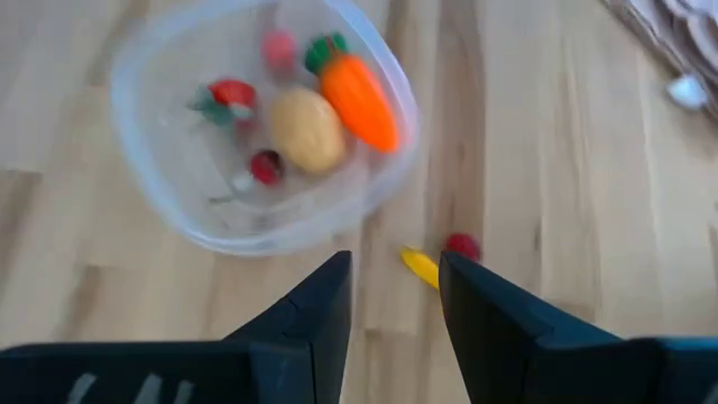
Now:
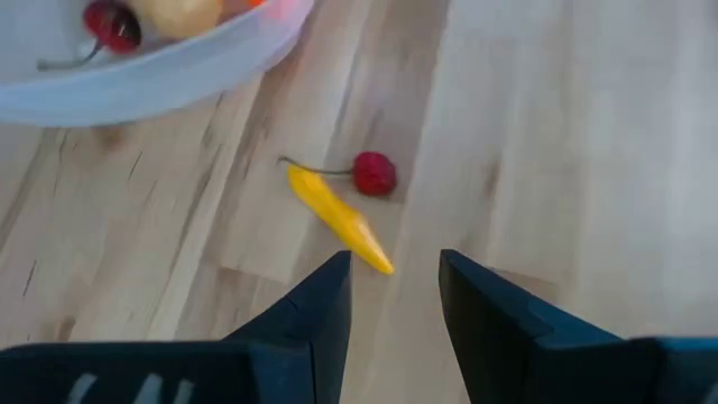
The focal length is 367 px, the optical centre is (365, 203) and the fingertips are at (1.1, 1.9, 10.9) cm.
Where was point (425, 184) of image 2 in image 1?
[493, 248]
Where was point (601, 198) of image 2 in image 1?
[612, 241]
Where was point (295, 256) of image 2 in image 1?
[416, 313]
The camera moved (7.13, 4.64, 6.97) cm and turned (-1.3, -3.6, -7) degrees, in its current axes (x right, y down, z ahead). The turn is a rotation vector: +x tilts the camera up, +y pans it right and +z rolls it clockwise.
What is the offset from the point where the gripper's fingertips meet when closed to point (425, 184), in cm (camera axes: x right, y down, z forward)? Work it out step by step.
Same point in image 1: (493, 248)
Lens distortion: small
Without the rotation = (493, 248) rotated by (1.3, 3.6, 7) degrees = (513, 258)
Parallax in x = 513 - 425 = 88 px
Pixels from centre = 513 - 365 = 148 px
Depth = (focal length * move right - pixels from centre * move ahead) / parallax = (367 * 7.13 - 148 * 6.97) / 88 = (2616.71 - 1031.56) / 88 = 1585.15 / 88 = 18.0 cm
Right of the camera = (x - centre x) * depth / focal length = (425 - 365) * 18.0 / 367 = 2.9 cm
Down from the camera = (y - centre y) * depth / focal length = (184 - 203) * 18.0 / 367 = -0.9 cm
Offset = (right, down, depth) - fingertips = (2.9, -0.9, 18.0) - (1.1, 1.9, 10.9) = (1.8, -2.8, 7.1) cm
Between the fingers? no
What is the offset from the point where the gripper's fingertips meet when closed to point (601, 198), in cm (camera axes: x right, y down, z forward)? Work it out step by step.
Same point in image 1: (612, 241)
Lens distortion: small
Without the rotation = (612, 241) rotated by (1.3, 3.6, 7) degrees = (640, 267)
Parallax in y = 267 - 198 = 69 px
Pixels from centre = 267 - 203 = 64 px
Depth = (focal length * move down - pixels from centre * move ahead) / parallax = (367 * 4.64 - 64 * 6.97) / 69 = (1702.88 - 446.08) / 69 = 1256.8 / 69 = 18.2 cm
Right of the camera ~ 11.9 cm
Down from the camera ~ -0.3 cm
Offset = (right, down, depth) - fingertips = (11.9, -0.3, 18.2) - (1.1, 1.9, 10.9) = (10.8, -2.2, 7.3) cm
Between the fingers? no
